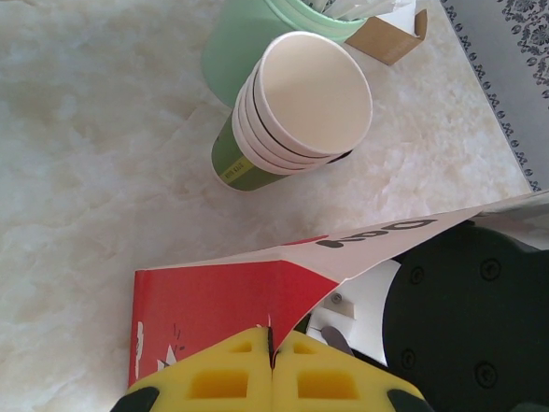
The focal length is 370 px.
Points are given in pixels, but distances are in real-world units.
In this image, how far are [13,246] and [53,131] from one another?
3.99 inches

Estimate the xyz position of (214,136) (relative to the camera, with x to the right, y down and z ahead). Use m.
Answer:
(-0.062, -0.071, 0.379)

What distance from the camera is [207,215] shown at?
1.171ft

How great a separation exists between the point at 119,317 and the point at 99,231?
75 millimetres

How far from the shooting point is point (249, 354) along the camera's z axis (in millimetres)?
76

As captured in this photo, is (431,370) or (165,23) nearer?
(431,370)

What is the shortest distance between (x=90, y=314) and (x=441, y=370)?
27.8 centimetres

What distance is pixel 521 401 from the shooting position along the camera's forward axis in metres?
0.081

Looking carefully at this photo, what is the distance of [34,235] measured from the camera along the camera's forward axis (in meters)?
0.289

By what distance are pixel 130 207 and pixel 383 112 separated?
1.140ft

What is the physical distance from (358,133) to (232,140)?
0.097m

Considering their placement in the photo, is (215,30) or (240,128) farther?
(215,30)

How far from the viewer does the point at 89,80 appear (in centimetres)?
33.5

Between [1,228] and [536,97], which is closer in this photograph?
[1,228]

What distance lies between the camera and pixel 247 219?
375 mm

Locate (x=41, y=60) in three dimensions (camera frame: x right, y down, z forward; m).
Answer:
(-0.205, -0.128, 0.320)

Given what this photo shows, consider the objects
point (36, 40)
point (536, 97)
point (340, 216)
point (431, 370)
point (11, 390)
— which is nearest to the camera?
point (431, 370)

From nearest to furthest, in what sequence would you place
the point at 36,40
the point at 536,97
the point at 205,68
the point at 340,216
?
1. the point at 36,40
2. the point at 205,68
3. the point at 340,216
4. the point at 536,97

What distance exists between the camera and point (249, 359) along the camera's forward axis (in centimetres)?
7.4

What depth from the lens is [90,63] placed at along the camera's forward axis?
13.31 inches

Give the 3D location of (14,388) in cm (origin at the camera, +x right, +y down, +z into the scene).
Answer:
(-19.1, 13.4, 26.2)

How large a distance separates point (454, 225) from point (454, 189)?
45.7 centimetres

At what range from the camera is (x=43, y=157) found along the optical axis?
0.304m
